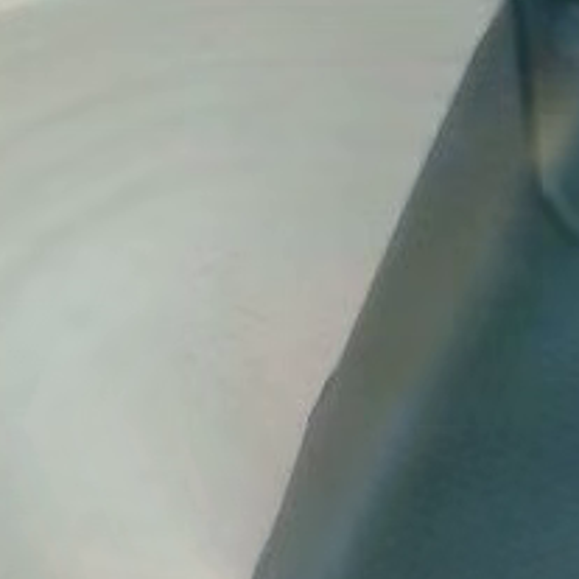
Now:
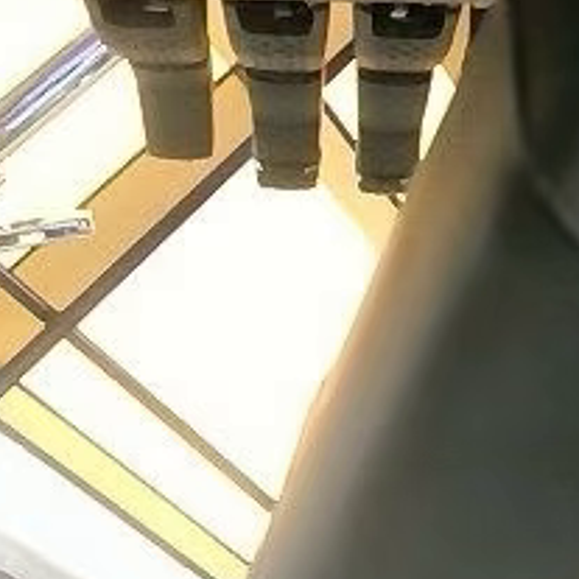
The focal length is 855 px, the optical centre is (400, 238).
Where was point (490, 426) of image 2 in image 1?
on the gripper
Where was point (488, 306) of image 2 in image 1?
on the gripper
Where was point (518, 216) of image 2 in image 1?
on the gripper
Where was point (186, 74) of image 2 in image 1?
moved
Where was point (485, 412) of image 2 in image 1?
on the gripper
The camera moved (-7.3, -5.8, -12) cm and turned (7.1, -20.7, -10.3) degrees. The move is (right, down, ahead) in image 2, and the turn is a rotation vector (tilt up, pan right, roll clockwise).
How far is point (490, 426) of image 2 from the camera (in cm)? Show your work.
In image 1: it moves with the camera, so can't triangulate
Depth by eye: about 6.6 cm
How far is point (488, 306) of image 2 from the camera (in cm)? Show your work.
In image 1: it moves with the camera, so can't triangulate
Depth by eye: about 6.2 cm
